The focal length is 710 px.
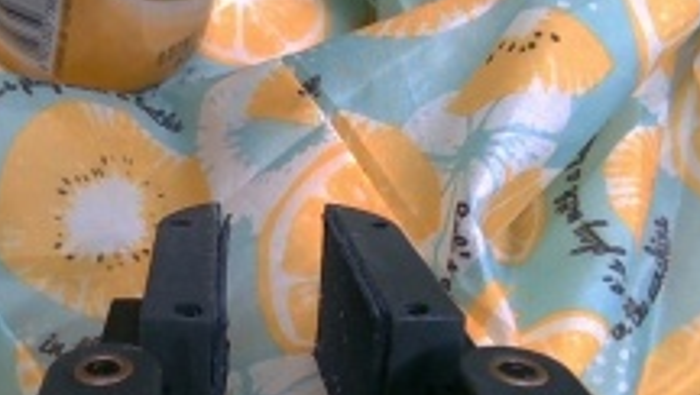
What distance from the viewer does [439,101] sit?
5.16 inches

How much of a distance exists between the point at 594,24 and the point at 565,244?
3.7cm

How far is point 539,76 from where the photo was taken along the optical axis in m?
0.124

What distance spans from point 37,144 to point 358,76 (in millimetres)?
60

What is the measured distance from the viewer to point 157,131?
0.465 feet

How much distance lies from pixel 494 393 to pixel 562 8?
0.082m

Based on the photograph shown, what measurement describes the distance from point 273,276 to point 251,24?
106mm

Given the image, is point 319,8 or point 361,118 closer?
point 361,118

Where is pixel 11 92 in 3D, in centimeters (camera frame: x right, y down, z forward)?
(-6.2, -2.0, 12.4)

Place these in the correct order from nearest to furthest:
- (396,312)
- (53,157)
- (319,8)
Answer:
(396,312) < (53,157) < (319,8)

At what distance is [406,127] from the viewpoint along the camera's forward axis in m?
0.131

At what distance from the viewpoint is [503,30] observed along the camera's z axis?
132 mm

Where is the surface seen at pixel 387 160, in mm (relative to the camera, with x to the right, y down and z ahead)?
(6, -6, 129)

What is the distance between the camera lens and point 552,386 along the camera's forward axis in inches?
2.82

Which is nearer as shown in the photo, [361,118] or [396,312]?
[396,312]

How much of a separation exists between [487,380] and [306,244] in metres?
0.051

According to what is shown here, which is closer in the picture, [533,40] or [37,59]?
[533,40]

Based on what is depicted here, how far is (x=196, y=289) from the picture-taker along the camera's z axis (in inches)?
3.30

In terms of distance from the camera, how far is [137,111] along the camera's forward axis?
0.465 ft

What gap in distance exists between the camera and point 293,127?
13.4cm

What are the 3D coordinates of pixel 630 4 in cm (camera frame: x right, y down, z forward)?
(4.7, -3.2, 13.4)

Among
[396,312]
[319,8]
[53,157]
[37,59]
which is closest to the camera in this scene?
[396,312]

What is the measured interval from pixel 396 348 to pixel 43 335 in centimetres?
6.5
